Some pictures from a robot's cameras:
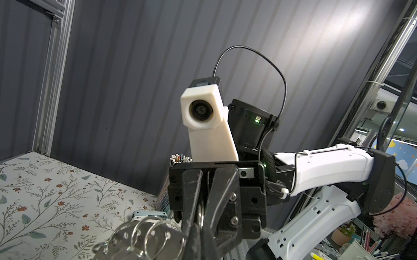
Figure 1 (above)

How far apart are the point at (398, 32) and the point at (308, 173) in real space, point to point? 62.5 cm
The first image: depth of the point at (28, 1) 44.8 cm
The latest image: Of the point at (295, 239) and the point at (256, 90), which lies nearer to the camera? The point at (295, 239)
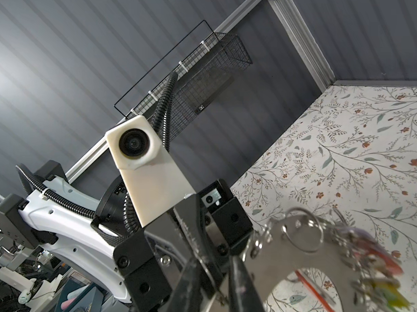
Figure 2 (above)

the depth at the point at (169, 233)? 14.4 cm
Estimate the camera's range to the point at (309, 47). 76.0 cm
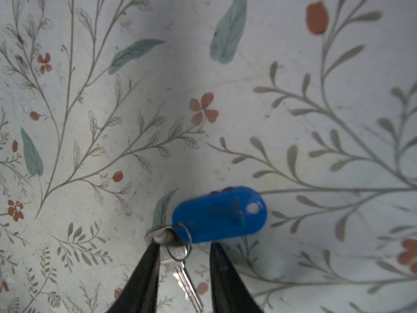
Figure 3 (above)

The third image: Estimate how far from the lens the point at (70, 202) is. 10.9 cm
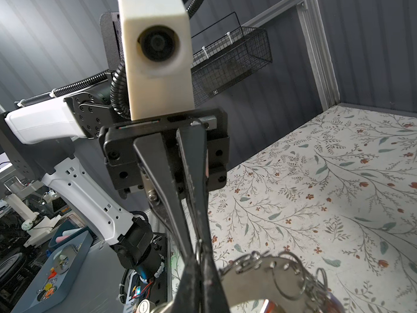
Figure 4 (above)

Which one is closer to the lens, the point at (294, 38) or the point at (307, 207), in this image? The point at (307, 207)
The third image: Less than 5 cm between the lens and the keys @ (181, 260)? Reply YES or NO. NO
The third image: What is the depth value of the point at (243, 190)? 8.9 cm
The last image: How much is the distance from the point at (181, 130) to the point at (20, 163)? 40.3 cm
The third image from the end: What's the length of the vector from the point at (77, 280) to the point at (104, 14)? 94.6 cm
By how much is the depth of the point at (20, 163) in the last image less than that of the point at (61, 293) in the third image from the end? 63.4 cm
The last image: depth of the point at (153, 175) 12.0 cm
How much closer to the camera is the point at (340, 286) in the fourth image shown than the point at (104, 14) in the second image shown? 30.8 cm
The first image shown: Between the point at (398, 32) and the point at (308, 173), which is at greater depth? The point at (398, 32)
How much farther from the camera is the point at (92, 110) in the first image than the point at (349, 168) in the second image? 11.4 cm
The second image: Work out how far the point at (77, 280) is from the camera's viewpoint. 98.8 cm
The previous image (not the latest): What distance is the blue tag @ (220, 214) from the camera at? 9.2 cm
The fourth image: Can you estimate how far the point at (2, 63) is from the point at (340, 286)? 95.3 cm
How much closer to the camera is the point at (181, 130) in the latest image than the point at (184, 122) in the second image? 49.6 cm
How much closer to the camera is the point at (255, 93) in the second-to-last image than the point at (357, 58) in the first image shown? 53.4 cm
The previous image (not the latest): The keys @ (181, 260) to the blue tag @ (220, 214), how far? 3.6 cm
